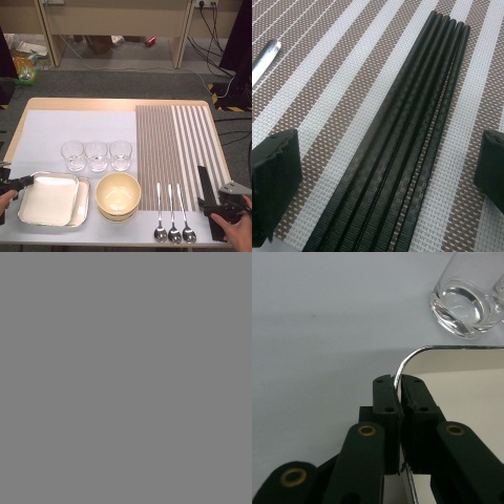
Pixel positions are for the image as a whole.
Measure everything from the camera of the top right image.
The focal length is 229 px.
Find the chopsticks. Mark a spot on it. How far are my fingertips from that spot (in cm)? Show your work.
Where the fingertips would meet: pixel (385, 139), depth ≈ 11.2 cm
Chopsticks: pixel (407, 142), depth ≈ 10.6 cm
Forward = object depth - fingertip depth = 10.6 - 11.2 = -0.6 cm
Right of the fingertips ≈ 1.0 cm
Down from the fingertips ≈ 0.1 cm
Total distance = sqrt(forward^2 + right^2 + down^2) = sqrt((-0.6)^2 + 1.0^2 + 0.1^2) = 1.2 cm
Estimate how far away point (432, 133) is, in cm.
11.1
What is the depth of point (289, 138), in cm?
8.0
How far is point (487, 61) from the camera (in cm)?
13.6
